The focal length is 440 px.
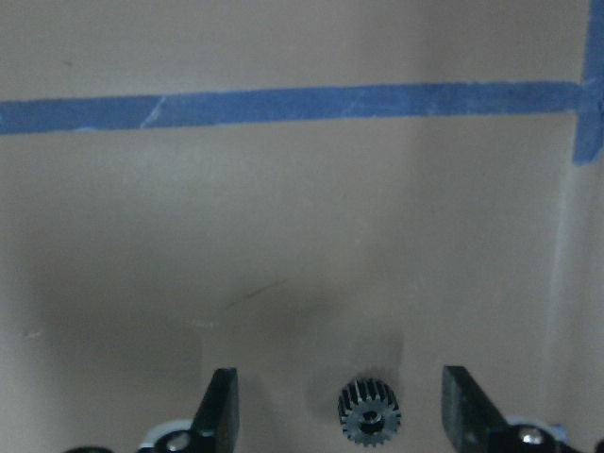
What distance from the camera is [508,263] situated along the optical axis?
153 millimetres

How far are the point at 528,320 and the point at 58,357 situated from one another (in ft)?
0.557

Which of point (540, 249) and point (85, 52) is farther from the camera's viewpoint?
point (540, 249)

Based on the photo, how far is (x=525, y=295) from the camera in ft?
0.512

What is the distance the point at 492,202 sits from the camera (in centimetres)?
14.7

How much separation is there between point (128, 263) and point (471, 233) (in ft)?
0.384

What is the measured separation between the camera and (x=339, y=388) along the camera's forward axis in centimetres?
16.3

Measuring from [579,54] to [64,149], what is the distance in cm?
16.5

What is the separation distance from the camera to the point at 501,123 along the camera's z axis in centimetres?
14.1

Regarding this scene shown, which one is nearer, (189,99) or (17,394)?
(189,99)

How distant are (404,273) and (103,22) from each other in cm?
12.4

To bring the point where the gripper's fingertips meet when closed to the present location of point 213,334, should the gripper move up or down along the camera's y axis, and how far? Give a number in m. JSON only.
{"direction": "up", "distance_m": 0.020}

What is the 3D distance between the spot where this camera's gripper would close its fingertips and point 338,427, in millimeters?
20

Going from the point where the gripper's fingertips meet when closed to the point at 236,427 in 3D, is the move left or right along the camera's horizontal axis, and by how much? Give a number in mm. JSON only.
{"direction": "left", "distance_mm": 37}

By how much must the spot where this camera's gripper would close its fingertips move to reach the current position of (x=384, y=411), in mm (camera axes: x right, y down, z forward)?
(16, 7, -7)

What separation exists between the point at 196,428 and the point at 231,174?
7.5 centimetres

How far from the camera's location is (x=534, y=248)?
0.152 m

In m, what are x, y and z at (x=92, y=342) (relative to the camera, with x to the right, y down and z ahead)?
(-0.075, 0.040, 0.155)

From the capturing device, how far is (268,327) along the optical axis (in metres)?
0.156

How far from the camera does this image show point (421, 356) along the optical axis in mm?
161

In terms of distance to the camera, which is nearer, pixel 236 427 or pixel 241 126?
pixel 241 126

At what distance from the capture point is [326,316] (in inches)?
6.12

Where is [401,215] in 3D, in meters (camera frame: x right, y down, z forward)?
(0.033, -0.004, 0.147)

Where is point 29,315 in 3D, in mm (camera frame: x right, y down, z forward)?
(-96, 30, 152)

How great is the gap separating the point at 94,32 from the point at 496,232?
0.143 metres
